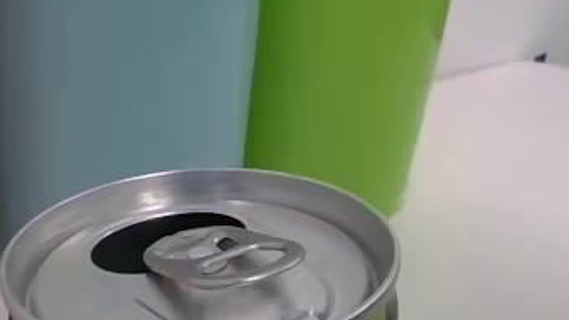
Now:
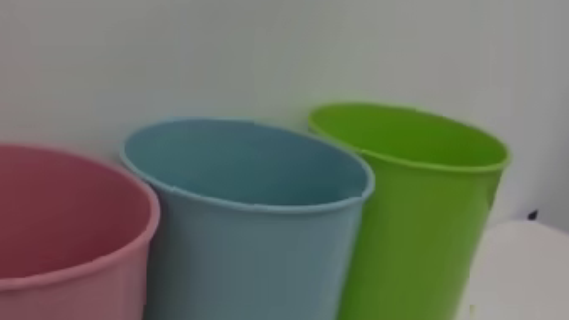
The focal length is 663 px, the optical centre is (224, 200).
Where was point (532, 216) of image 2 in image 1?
[541, 58]
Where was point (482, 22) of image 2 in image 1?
out of view
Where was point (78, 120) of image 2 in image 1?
out of view
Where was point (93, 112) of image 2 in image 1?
out of view
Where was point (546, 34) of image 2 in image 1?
out of view
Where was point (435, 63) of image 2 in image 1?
out of view
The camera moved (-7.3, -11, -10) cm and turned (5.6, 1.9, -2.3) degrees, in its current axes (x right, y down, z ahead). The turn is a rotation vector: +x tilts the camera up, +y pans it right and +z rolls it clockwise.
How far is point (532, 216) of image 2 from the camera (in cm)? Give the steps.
In image 1: (541, 58)
Lens distortion: small
With the camera's turn undone = (541, 58) rotated by (-5.6, -1.9, 2.3) degrees = (514, 138)
Parallax in y = 138 − 216 = -78 px
Pixels from centre = 138 − 200 = -62 px
Depth = (focal length × move down − pixels from centre × move ahead) ÷ parallax = (663 × (-11) − (-62) × (-10)) ÷ (-78) = (-7293 − 620) ÷ (-78) = -7913 ÷ (-78) = 101.4 cm
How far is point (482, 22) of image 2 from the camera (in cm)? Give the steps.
In image 1: out of view, so can't triangulate
Estimated depth ≈ 69.1 cm
